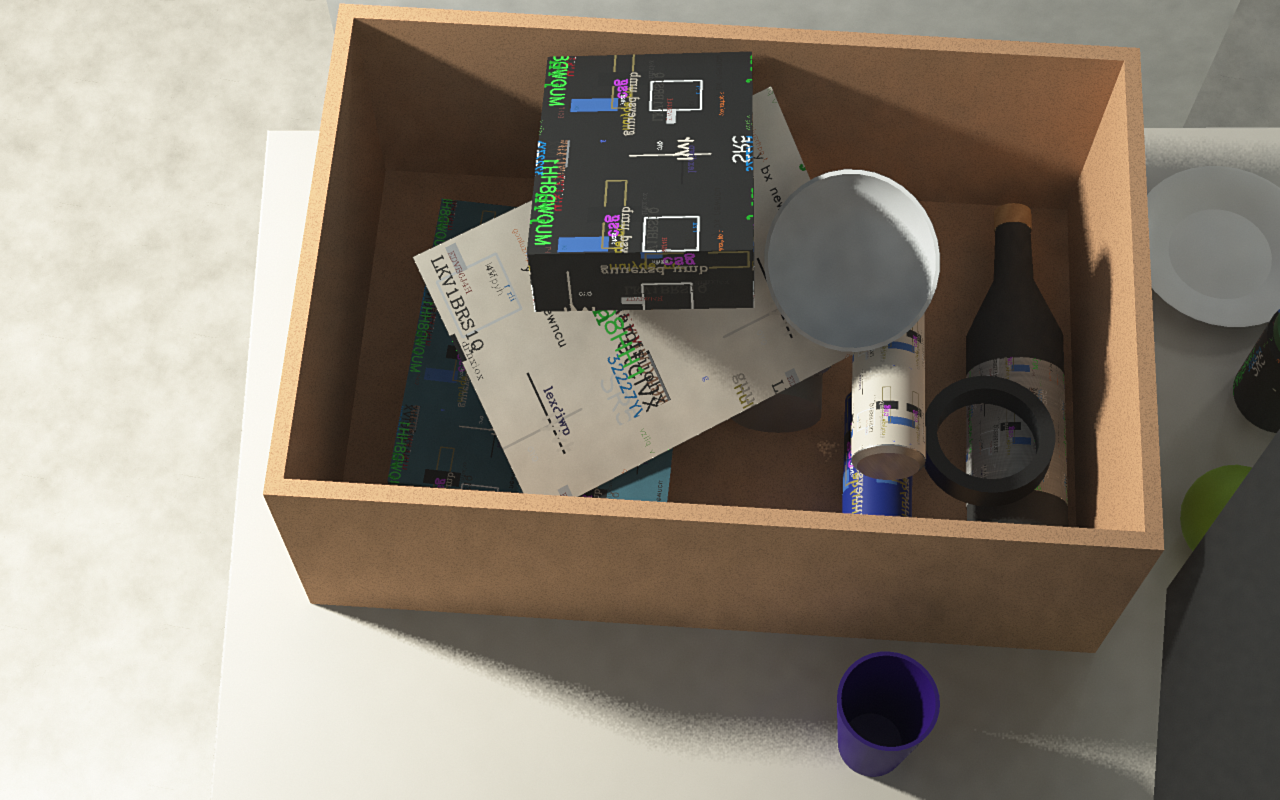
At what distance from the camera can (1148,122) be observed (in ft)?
7.721

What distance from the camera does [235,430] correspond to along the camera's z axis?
101.02 inches

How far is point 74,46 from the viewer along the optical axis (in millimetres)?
2815

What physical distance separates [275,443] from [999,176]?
2.133 ft

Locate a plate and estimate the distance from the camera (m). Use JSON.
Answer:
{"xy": [1216, 245], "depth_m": 1.674}

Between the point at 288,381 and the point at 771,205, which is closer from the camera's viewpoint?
the point at 288,381

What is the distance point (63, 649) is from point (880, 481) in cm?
129.4

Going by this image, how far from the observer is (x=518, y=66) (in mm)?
1552

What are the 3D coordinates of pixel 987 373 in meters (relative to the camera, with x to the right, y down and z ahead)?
(0.268, -0.020, 1.552)

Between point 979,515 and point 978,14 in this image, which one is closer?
point 979,515

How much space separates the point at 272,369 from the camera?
1.628m

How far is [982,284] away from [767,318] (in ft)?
0.802

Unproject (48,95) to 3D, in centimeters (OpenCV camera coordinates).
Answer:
(-81.8, -42.1, 278.0)

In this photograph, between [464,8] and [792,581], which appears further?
[464,8]

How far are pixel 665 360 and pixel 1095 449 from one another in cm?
33.2

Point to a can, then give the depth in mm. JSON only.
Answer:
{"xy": [890, 407], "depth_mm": 1442}

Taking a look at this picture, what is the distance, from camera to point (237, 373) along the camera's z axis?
8.530ft

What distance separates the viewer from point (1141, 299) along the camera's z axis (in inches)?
55.45

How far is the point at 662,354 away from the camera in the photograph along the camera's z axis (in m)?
1.484
